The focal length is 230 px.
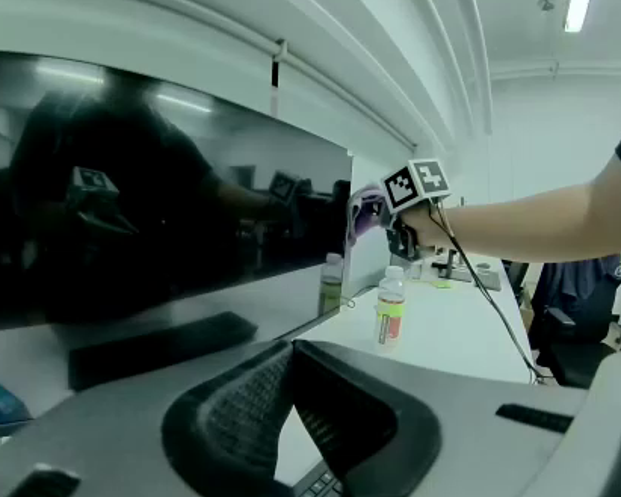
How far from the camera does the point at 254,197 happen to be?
301 mm

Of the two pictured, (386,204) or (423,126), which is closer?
(386,204)

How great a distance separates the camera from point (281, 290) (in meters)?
0.371

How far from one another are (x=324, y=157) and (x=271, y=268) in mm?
227

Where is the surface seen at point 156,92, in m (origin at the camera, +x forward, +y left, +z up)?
(0.175, 0.159, 0.160)

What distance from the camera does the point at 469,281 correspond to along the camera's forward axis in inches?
47.63

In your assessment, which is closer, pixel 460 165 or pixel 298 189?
pixel 298 189

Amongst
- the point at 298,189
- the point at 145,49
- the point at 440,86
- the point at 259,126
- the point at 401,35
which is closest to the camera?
the point at 259,126

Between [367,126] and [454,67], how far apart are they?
704 mm

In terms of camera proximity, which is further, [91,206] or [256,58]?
[256,58]

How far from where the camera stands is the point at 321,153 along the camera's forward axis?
0.400m

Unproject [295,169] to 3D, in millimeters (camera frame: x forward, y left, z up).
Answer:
(354, 24, 127)

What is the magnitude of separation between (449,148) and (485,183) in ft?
2.119

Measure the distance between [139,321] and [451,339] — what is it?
73.1 cm

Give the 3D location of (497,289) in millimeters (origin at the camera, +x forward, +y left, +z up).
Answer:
(1035, -986, -230)

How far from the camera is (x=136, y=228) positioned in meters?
0.191

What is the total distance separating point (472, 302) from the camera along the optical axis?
0.878 meters

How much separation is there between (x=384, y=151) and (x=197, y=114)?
5.348 feet

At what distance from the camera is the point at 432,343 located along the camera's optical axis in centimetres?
58.1

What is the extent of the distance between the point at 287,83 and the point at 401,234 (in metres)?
0.856

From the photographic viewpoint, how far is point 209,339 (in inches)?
10.91

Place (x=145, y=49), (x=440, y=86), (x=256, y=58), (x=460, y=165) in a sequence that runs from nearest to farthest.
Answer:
(x=145, y=49), (x=256, y=58), (x=440, y=86), (x=460, y=165)

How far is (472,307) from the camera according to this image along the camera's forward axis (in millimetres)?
829
